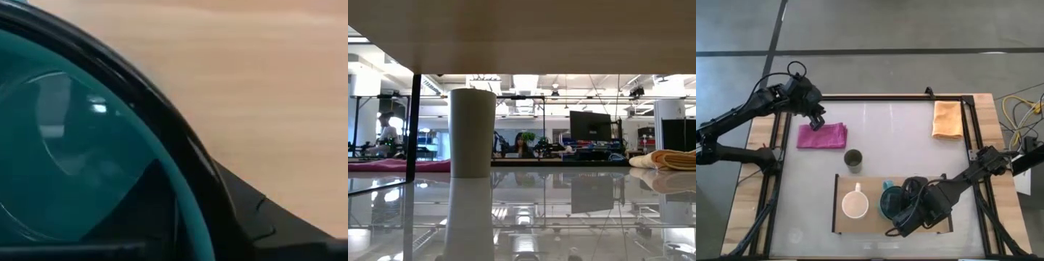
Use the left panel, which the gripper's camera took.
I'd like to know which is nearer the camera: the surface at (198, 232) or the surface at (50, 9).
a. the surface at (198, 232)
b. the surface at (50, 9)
a. the surface at (198, 232)
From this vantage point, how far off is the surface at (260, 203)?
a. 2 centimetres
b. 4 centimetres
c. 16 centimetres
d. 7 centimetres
d. 7 centimetres
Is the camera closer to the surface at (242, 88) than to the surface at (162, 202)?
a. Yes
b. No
b. No
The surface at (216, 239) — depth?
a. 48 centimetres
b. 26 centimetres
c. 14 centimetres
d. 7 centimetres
d. 7 centimetres
